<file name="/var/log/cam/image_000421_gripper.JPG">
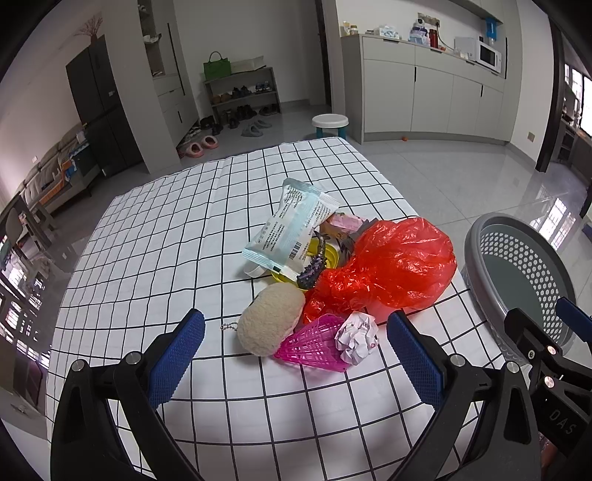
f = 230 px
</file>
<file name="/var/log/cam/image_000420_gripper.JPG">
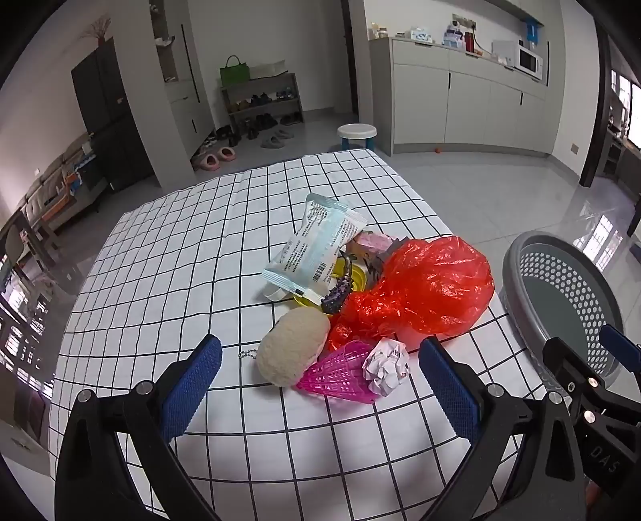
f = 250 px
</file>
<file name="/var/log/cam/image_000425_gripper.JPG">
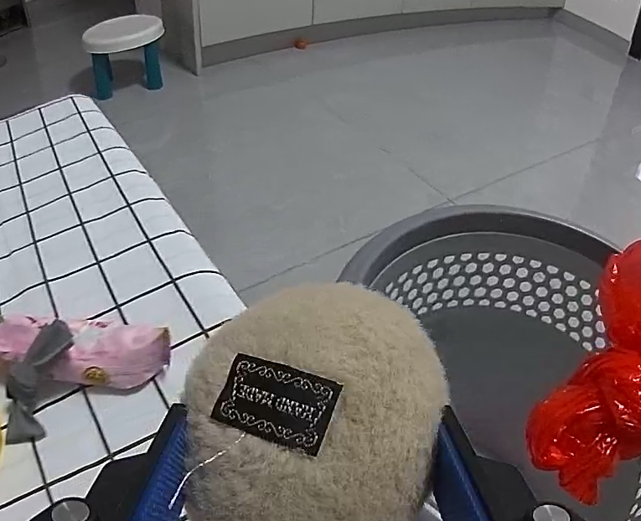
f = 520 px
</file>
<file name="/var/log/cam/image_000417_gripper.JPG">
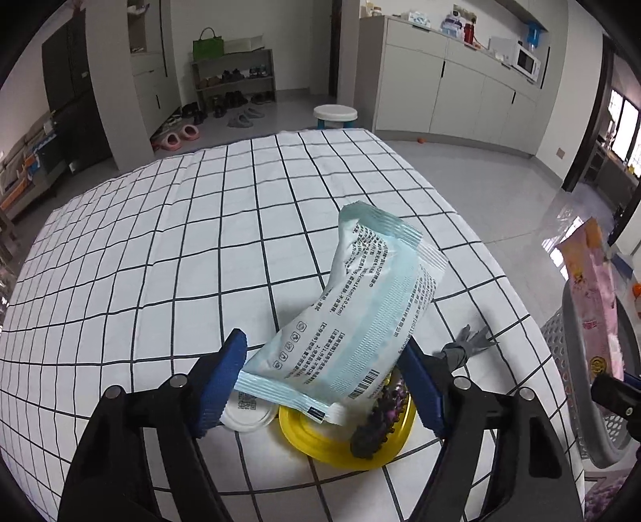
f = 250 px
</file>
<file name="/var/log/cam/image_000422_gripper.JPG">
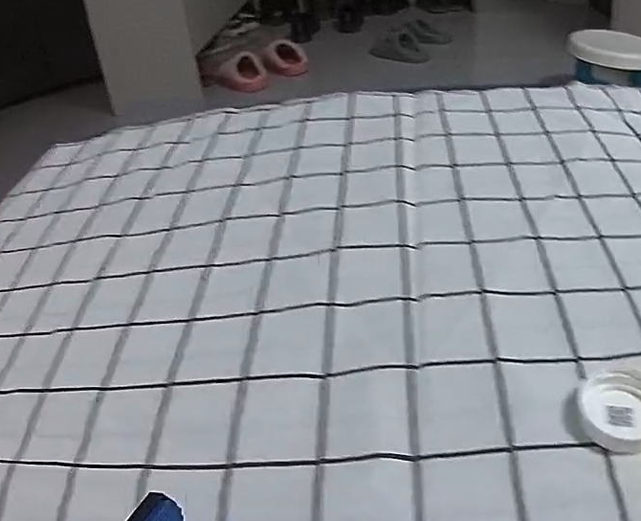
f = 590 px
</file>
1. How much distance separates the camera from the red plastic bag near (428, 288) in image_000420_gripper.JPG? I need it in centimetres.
I'd estimate 18.4 cm.
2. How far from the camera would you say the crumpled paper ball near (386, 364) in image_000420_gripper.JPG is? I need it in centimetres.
The depth is 17.6 cm.
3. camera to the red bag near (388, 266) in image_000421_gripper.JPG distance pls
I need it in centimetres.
The camera is 18.7 cm from the red bag near (388, 266) in image_000421_gripper.JPG.
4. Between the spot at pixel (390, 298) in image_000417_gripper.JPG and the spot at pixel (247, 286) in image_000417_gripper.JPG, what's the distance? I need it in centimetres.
Somewhere around 11.6 cm.
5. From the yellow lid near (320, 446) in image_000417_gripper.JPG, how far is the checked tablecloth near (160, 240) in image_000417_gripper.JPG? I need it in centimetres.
Just about 22.3 cm.
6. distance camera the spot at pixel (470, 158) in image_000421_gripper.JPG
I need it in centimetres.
130.4 cm, roughly.
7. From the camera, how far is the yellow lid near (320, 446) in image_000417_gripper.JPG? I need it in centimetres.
The yellow lid near (320, 446) in image_000417_gripper.JPG sits about 10.6 cm away.
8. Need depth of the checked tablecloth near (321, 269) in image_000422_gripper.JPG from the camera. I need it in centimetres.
32.4 cm or so.
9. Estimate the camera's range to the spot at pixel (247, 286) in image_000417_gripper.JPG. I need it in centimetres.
I'd estimate 17.8 cm.
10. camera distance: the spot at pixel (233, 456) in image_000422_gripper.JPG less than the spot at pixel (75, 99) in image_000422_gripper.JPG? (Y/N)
Y.
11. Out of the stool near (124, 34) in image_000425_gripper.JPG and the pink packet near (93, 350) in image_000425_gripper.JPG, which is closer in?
The pink packet.
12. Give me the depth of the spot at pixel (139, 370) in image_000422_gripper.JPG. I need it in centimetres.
The camera is 28.5 cm from the spot at pixel (139, 370) in image_000422_gripper.JPG.
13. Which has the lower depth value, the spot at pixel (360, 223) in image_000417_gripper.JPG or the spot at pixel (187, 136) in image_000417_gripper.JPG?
That would be the spot at pixel (360, 223) in image_000417_gripper.JPG.
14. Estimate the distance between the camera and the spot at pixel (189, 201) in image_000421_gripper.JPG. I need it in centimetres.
Approximately 40.5 cm.
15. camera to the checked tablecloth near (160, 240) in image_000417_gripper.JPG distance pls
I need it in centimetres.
About 20.5 cm from the camera.
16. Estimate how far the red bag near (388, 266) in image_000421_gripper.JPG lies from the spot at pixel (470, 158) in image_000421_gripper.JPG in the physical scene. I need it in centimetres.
About 186.4 cm apart.
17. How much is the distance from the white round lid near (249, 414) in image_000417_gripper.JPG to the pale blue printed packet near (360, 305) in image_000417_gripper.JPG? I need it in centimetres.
Roughly 9.5 cm.
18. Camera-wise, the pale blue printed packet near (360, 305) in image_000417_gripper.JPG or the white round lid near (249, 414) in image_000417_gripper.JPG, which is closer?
The pale blue printed packet is nearer.
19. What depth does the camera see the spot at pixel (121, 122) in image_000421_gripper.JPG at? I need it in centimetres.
Close to 161.4 cm.
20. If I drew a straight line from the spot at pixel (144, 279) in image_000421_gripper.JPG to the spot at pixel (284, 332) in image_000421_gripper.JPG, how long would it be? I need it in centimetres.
I'd say 24.6 cm.
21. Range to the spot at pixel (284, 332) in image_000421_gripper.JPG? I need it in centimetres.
Somewhere near 17.6 cm.
